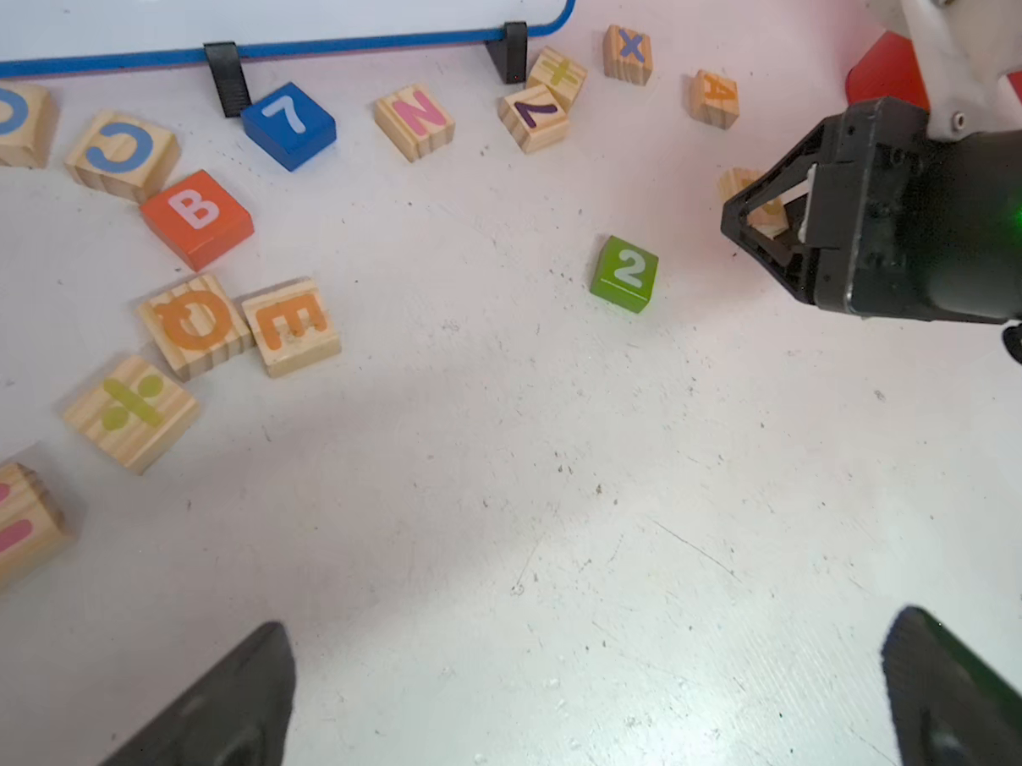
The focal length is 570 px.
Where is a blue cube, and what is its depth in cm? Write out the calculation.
Position in the image: (290, 126)
Endpoints: (260, 146), (318, 105)
Size in the image = √((318 − 260)² + (146 − 105)²) = 71 px
Actual size ≈ 3.3 cm
Depth = focal length × actual size / size in the image = 570 × 3.3 / 71 = 26.5 cm
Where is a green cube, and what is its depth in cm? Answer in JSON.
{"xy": [623, 281], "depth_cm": 29.7}
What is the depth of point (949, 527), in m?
0.324
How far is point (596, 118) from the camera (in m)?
0.356
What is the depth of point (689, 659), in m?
0.249
